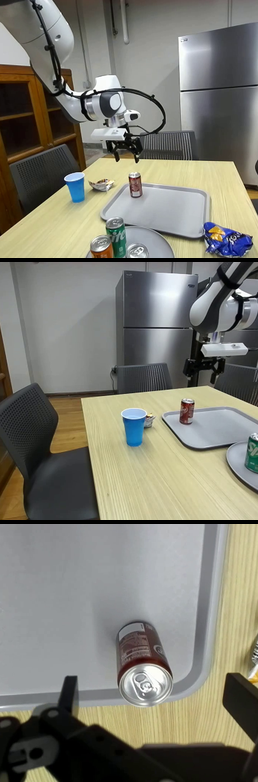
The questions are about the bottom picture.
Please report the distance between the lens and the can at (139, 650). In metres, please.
approx. 0.284 metres
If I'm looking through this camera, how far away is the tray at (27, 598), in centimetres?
approx. 34.0 centimetres
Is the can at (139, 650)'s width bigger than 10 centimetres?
no
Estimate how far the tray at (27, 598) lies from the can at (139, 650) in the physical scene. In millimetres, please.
approx. 158 millimetres
